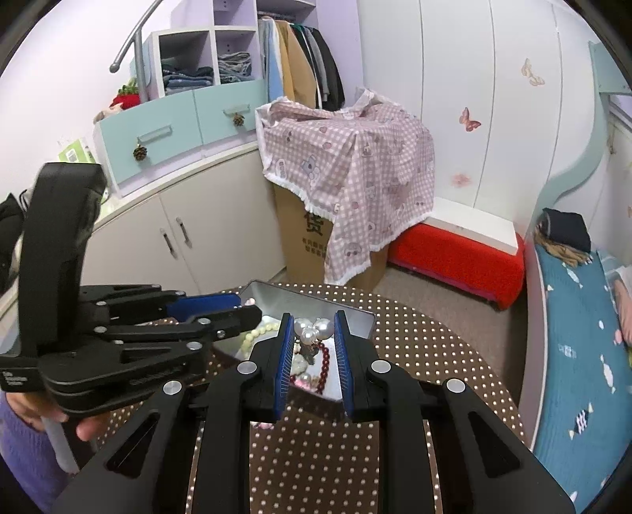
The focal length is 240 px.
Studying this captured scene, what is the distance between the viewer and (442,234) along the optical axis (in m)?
1.064

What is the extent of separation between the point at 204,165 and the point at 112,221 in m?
0.385

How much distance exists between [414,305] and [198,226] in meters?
1.076

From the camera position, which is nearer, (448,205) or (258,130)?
(258,130)

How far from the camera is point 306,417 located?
0.680 feet

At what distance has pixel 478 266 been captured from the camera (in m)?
1.009

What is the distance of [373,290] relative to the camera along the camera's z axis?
1.299 m

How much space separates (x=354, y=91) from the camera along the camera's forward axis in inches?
45.10

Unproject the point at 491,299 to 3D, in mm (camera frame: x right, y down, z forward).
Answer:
(966, 189, 1038)

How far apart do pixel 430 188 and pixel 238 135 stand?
0.963 metres

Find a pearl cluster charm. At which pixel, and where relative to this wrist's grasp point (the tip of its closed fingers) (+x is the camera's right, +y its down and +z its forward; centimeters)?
[311,328], offset (-0.1, -0.4, -0.8)

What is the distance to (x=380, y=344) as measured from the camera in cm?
26.6

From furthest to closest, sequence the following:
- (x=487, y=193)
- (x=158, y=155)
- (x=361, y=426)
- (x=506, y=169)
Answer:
(x=487, y=193) → (x=506, y=169) → (x=158, y=155) → (x=361, y=426)

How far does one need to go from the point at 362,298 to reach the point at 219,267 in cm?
81.1

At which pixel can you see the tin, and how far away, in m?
(355,313), 0.226 m

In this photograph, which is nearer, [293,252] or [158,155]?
[158,155]

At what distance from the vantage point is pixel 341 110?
1.128 meters

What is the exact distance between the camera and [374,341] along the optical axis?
0.272 m

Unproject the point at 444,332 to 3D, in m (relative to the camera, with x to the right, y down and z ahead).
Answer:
(0.167, 0.086, 0.266)
